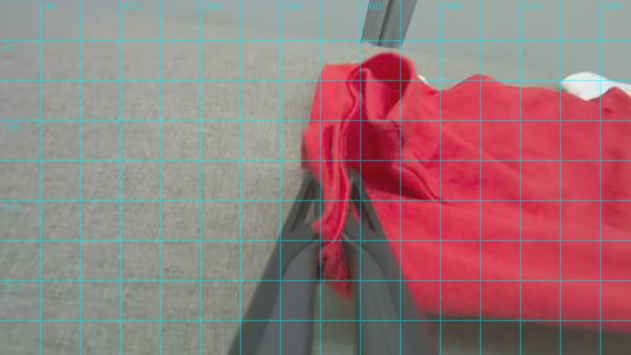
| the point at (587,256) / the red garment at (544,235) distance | 0.02 metres |
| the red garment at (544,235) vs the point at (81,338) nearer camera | the point at (81,338) |
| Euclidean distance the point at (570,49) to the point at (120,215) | 0.75 metres |
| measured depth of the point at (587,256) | 0.14 metres |
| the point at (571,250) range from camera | 0.14 metres |
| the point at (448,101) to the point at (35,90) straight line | 0.25 metres |
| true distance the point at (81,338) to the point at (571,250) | 0.19 metres |
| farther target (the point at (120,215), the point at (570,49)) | the point at (570,49) |
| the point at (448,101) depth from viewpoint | 0.22 metres |
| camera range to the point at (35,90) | 0.20 metres |
